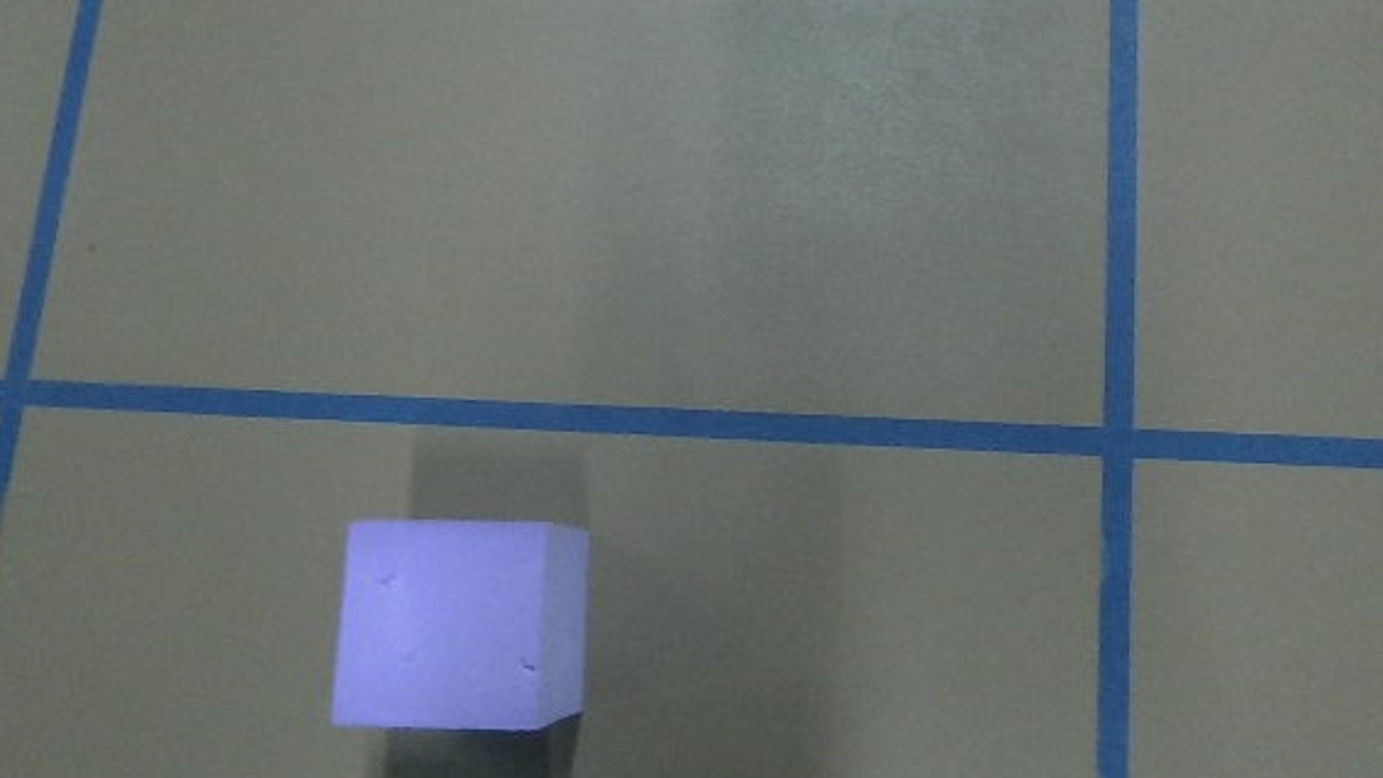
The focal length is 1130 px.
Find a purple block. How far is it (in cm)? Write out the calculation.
Pixel: (462, 620)
Edges: (340, 621), (583, 628)
Size in pixels = √((583 − 340)² + (628 − 621)²) = 243 px
Actual size ≈ 7.8 cm
Depth = focal length × actual size / size in pixels = 1130 × 7.8 / 243 = 36.3 cm
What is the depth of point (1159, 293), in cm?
39.2
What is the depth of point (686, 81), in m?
0.421
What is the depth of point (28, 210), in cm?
43.5
